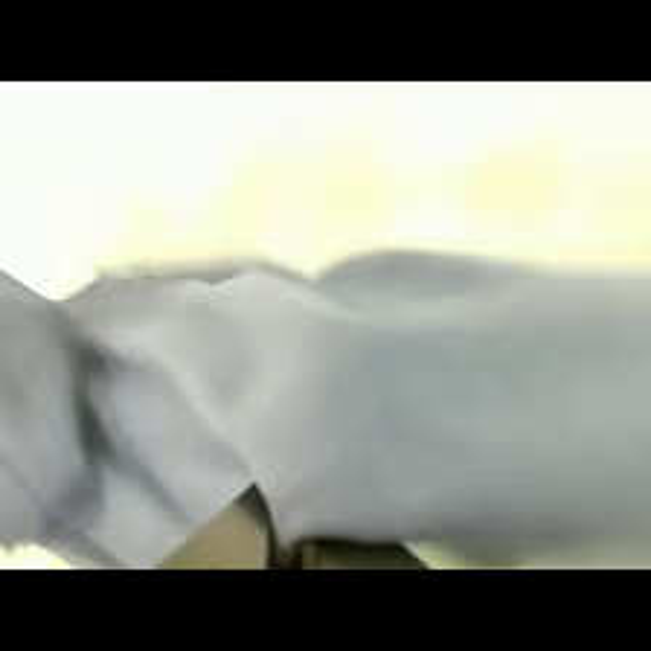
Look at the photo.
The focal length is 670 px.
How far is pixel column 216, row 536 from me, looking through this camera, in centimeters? 14.7 cm
